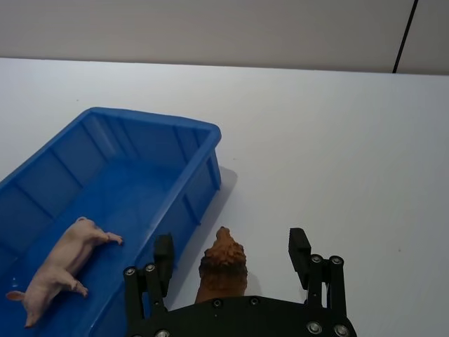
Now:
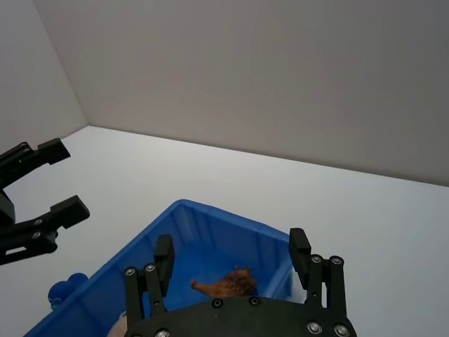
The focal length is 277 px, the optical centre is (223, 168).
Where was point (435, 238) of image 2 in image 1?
[355, 118]
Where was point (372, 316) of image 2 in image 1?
[295, 192]
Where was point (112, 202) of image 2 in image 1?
[25, 133]
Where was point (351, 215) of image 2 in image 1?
[279, 109]
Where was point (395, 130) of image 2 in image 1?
[319, 16]
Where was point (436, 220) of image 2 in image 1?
[357, 103]
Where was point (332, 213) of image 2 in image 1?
[261, 110]
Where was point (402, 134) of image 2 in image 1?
[326, 19]
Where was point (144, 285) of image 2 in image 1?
on the gripper
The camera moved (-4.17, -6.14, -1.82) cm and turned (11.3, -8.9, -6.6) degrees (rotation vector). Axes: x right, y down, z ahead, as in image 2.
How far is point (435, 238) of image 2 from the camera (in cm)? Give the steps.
Match in image 1: (355, 118)
Lens distortion: small
Without the rotation = (355, 118) rotated by (-11.3, 8.9, 6.6) degrees = (413, 190)
Parallax in y = 190 − 238 = -48 px
Pixels from centre = 190 − 168 = 22 px
Depth = (focal length × move down − pixels from centre × move ahead) / parallax = (277 × (-6.14) − 22 × (-1.82)) / (-48) = (-1700.78 − (-40.04)) / (-48) = -1660.74 / (-48) = 34.6 cm
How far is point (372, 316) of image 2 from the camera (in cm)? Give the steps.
Match in image 1: (295, 192)
Lens distortion: small
Without the rotation = (295, 192) rotated by (-11.3, 8.9, 6.6) degrees = (341, 263)
Parallax in y = 263 − 316 = -53 px
Pixels from centre = 263 − 168 = 95 px
Depth = (focal length × move down − pixels from centre × move ahead) / parallax = (277 × (-6.14) − 95 × (-1.82)) / (-53) = (-1700.78 − (-172.9)) / (-53) = -1527.88 / (-53) = 28.8 cm
